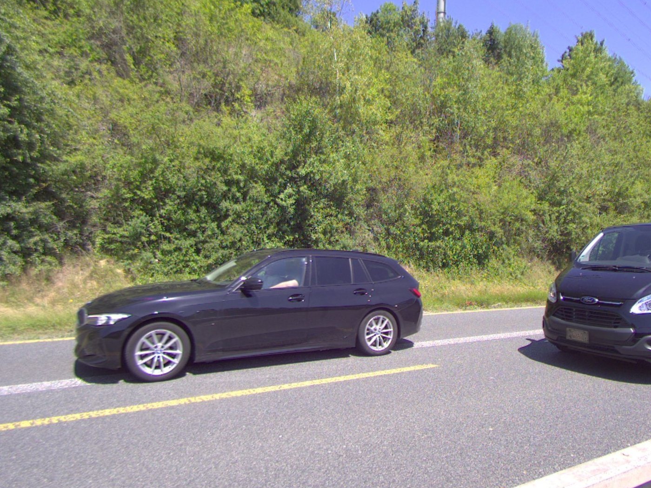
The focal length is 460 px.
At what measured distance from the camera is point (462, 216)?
15981 mm

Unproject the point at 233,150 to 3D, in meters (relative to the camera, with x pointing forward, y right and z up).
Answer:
(13.33, -2.59, 2.56)

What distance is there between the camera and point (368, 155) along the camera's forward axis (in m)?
15.3

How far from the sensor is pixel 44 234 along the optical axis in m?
10.9

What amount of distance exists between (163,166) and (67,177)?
217 cm

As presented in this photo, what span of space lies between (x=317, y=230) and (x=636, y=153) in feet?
68.7

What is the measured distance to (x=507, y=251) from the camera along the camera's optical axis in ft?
56.5

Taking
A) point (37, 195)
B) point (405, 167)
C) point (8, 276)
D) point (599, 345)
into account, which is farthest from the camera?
point (405, 167)

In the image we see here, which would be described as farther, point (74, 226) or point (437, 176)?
point (437, 176)

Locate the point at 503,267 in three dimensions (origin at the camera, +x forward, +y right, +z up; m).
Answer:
(16.33, 6.54, -0.83)

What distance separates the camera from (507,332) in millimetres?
8000

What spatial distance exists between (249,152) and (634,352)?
37.5ft

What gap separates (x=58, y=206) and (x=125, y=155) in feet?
6.27

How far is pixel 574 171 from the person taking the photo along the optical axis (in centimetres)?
2096

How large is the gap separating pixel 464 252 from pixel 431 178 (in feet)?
9.37

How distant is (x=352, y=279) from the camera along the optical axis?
7.28 m

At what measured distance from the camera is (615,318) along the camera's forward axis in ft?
19.9

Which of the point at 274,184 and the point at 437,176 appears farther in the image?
the point at 437,176

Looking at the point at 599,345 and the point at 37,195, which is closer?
the point at 599,345

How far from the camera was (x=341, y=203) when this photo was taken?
14435 millimetres

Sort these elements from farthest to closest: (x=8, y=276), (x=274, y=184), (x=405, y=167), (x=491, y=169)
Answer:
1. (x=491, y=169)
2. (x=405, y=167)
3. (x=274, y=184)
4. (x=8, y=276)

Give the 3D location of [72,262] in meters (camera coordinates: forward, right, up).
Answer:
(11.10, -5.82, -0.42)

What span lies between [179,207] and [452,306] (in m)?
7.80
